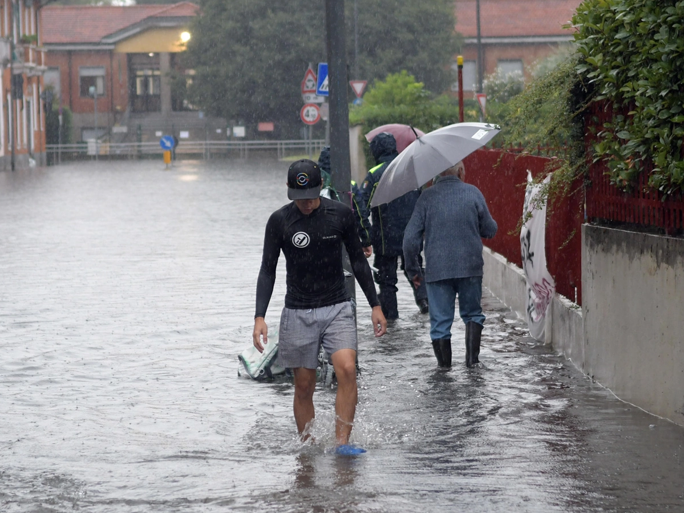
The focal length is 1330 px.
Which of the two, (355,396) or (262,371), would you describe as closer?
(355,396)

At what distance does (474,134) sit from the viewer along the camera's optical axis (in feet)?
30.5

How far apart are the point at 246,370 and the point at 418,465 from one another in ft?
8.91

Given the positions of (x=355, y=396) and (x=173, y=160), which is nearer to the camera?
(x=355, y=396)

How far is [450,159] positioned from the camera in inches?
359

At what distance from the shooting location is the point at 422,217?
9308mm

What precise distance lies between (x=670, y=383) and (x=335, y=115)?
3497mm

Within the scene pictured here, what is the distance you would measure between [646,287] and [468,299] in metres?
1.86

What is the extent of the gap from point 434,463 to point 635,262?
205 centimetres

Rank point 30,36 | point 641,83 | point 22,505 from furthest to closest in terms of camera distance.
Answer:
point 30,36
point 641,83
point 22,505

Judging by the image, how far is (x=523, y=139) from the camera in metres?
9.55

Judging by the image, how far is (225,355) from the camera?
32.4ft

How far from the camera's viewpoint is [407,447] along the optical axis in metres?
6.83

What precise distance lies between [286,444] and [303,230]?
3.82ft

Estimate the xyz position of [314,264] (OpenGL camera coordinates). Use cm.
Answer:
(-14, -4, -665)

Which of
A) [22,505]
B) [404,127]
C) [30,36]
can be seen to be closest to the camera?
[22,505]

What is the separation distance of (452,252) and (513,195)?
12.1 ft

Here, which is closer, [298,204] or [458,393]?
[298,204]

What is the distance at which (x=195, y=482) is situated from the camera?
6138mm

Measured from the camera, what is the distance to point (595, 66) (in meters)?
8.30

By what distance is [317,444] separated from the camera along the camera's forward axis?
6.87 meters

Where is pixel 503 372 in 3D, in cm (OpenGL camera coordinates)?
(109, -79, -899)

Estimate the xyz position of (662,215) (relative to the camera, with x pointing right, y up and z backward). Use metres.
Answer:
(1.80, 0.23, -7.47)
